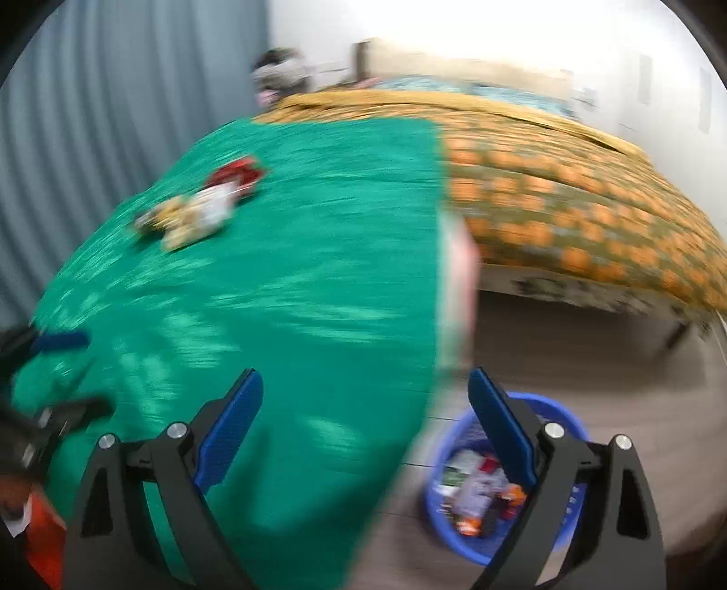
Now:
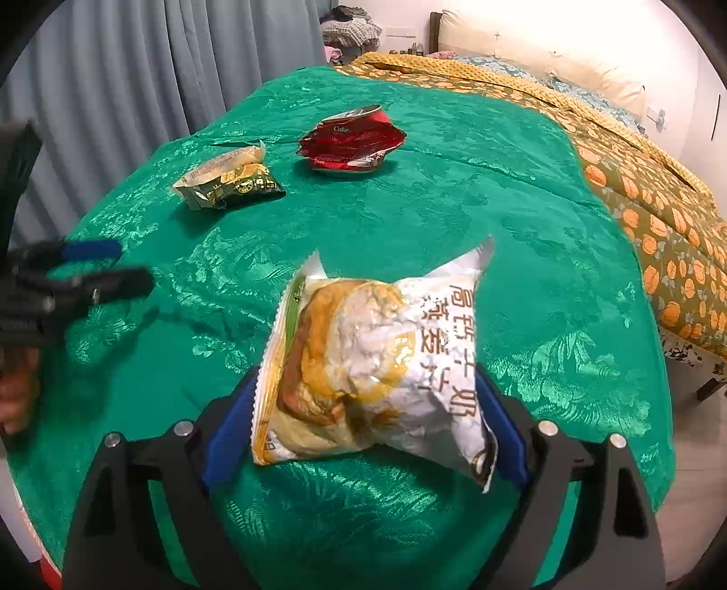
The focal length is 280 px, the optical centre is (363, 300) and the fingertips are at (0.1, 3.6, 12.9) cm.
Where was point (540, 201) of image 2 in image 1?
[371, 192]
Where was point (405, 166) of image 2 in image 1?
[273, 192]
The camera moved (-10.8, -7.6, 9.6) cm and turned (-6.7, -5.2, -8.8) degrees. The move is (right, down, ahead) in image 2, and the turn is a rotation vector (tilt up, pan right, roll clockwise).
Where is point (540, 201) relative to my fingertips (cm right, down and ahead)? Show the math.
In image 1: (371, 192)
Lens distortion: too large to triangulate
Estimated depth ~ 20.6 cm
Right of the camera ~ 16.0 cm
Down from the camera ~ -9.0 cm
Offset = (right, down, depth) - fingertips = (16.0, -9.0, 20.6) - (0.1, 3.6, 12.9) = (15.9, -12.6, 7.7) cm
Between the fingers? no
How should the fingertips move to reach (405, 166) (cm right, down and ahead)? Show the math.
In image 1: (273, 192)
Lens distortion: too large to triangulate
Estimated depth ~ 23.8 cm
Right of the camera ~ 3.9 cm
Down from the camera ~ -12.5 cm
Offset = (right, down, depth) - fingertips = (3.9, -12.5, 23.8) - (0.1, 3.6, 12.9) = (3.8, -16.1, 10.9) cm
Between the fingers? no
